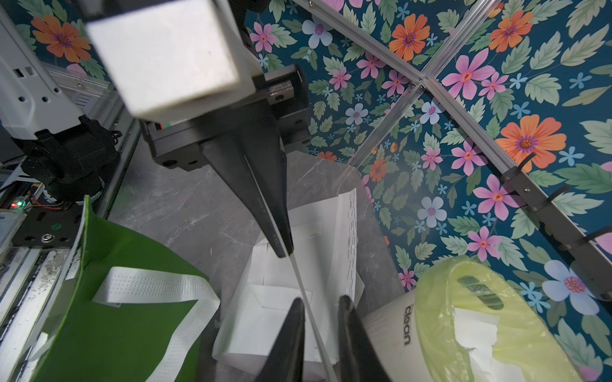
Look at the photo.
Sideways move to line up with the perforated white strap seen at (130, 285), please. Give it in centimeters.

Left by 15 cm

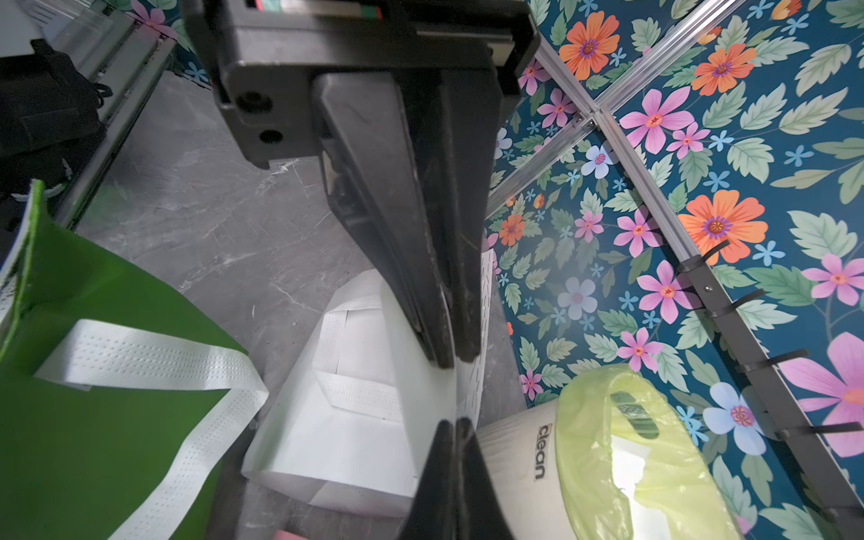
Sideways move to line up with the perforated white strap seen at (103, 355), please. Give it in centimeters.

Left by 16 cm

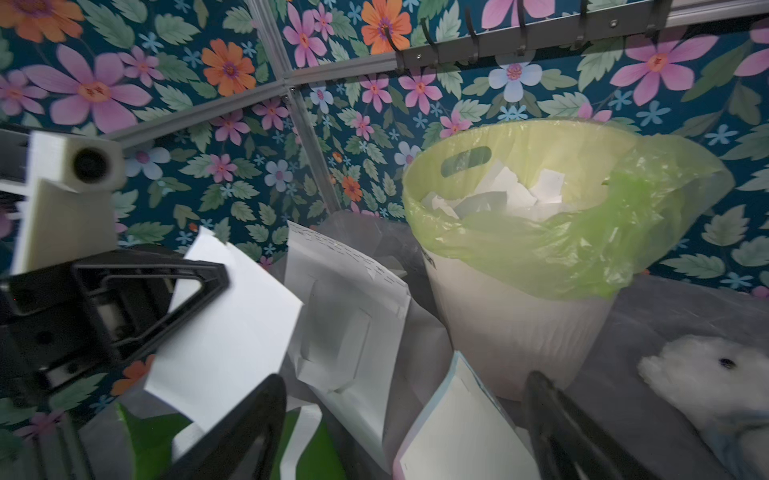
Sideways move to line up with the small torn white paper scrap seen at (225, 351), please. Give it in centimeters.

Left by 11 cm

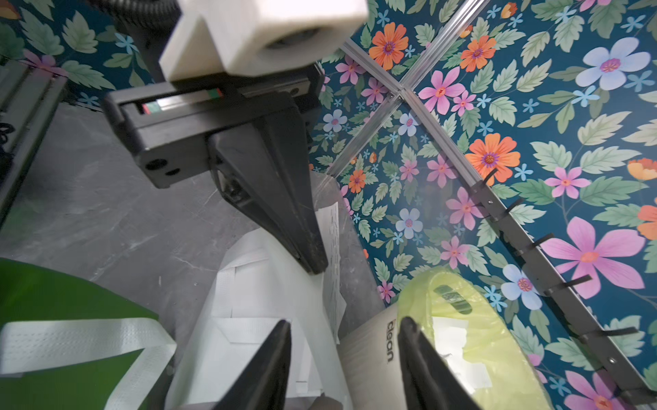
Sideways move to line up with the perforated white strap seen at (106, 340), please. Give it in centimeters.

Left by 17 cm

